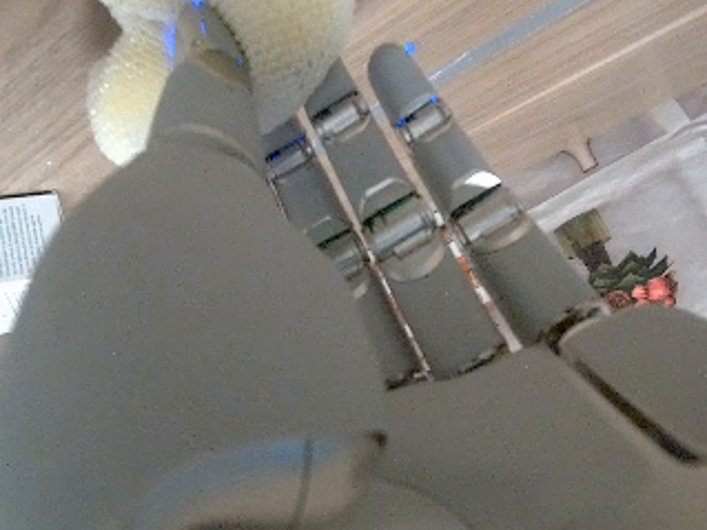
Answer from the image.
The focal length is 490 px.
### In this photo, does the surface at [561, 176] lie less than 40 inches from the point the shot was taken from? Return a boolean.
True

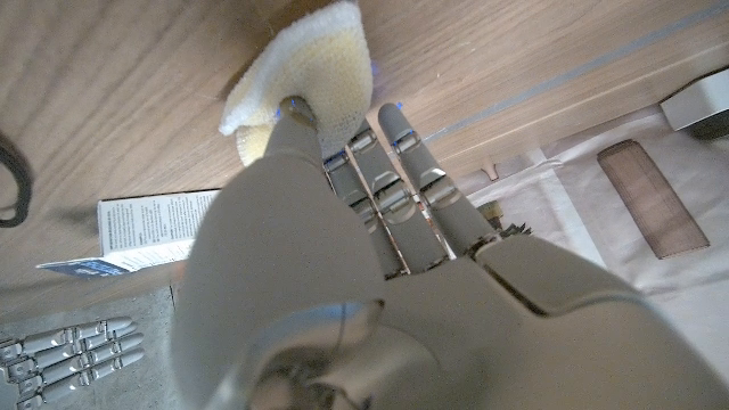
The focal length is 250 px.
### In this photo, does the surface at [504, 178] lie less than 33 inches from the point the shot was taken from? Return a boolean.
True

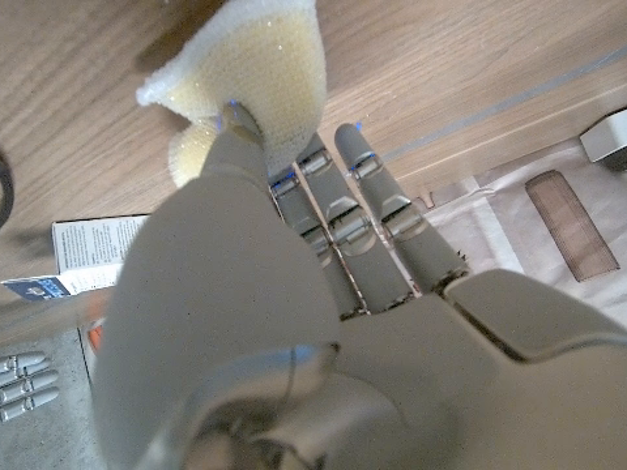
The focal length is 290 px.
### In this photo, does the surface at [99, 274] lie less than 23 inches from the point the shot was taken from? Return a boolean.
True

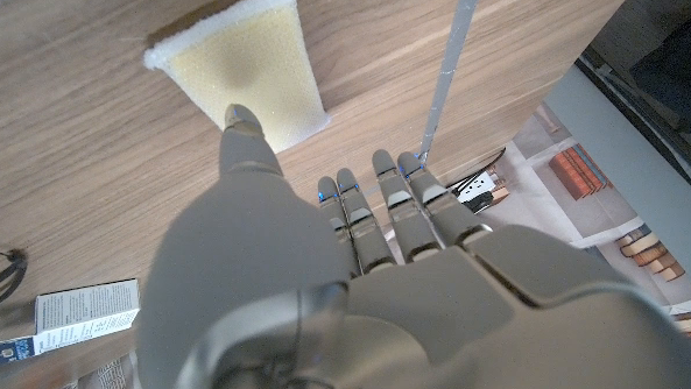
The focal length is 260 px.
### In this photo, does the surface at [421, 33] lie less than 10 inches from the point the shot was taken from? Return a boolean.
True

